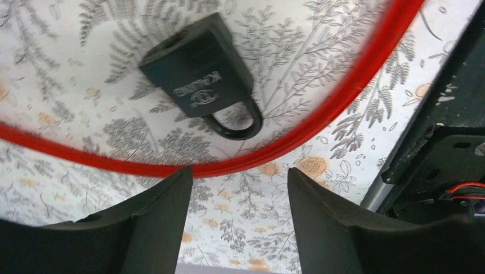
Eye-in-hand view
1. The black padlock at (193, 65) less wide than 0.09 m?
yes
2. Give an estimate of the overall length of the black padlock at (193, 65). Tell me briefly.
Estimated 0.085 m.
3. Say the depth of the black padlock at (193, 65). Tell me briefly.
The depth is 0.134 m.
